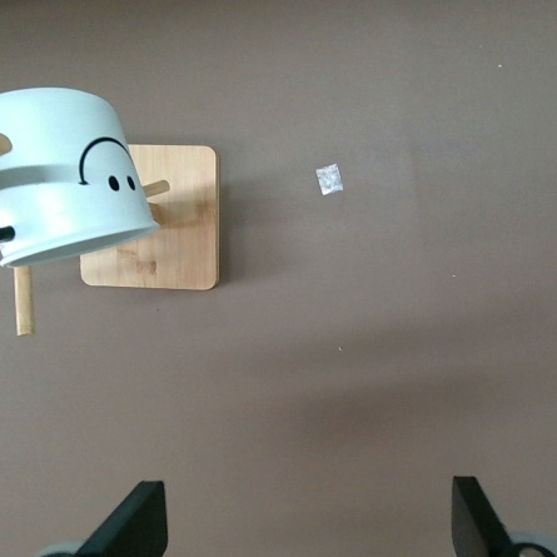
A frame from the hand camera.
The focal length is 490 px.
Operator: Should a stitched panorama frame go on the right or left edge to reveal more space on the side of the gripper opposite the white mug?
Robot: right
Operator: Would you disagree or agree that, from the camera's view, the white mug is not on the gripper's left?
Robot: disagree
